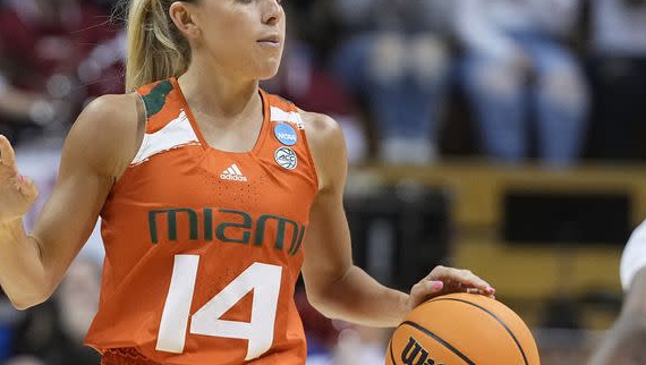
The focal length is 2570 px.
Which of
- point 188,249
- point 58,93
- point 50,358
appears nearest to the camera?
point 188,249

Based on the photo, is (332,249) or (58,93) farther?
(58,93)

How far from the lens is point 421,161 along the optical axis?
1853 cm

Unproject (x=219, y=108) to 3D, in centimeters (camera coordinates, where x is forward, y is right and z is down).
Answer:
(691, -28, -20)

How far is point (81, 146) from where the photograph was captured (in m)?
6.42

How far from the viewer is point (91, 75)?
16.9m

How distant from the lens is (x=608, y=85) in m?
19.0

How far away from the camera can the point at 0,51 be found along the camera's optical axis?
17642mm

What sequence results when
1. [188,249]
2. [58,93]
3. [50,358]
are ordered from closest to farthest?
[188,249] < [50,358] < [58,93]

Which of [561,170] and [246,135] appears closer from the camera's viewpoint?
[246,135]

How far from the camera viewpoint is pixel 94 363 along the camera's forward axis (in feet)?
45.2

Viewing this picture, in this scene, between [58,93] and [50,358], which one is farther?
[58,93]

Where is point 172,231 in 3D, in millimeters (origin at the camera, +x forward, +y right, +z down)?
(6399, -374, 123)

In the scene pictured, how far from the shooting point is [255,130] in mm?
6932

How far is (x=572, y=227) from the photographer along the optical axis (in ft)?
58.5

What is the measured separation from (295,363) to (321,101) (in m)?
11.2

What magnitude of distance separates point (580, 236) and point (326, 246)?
1062 centimetres

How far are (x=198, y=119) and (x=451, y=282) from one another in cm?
80

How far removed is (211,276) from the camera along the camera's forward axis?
21.0 feet

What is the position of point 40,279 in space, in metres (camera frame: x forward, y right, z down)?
(6.31, -0.69, 0.24)

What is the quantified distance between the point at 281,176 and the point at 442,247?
9.74m

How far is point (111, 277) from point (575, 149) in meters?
12.5

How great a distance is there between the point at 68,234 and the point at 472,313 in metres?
1.06
